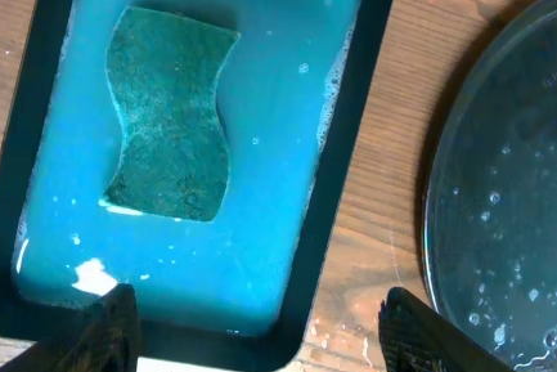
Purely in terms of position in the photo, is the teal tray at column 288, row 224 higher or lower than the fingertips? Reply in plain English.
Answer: The teal tray at column 288, row 224 is higher in the photo.
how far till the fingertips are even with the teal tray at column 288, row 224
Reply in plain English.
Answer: Counting only the direction the gripper points, the teal tray is ahead of the jaw tips by 16.4 centimetres.
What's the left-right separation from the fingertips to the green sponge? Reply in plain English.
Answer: I need to move sideways to line up with the green sponge, and the move is 5.1 centimetres left.
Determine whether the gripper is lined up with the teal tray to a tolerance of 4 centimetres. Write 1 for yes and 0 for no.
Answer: 0
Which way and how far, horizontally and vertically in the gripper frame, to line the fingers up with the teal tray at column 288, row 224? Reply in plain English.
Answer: The sideways and vertical offset from the gripper's axis to the teal tray at column 288, row 224 is 1.9 centimetres right and 9.1 centimetres down.
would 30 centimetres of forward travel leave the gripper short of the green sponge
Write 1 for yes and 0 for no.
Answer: 0
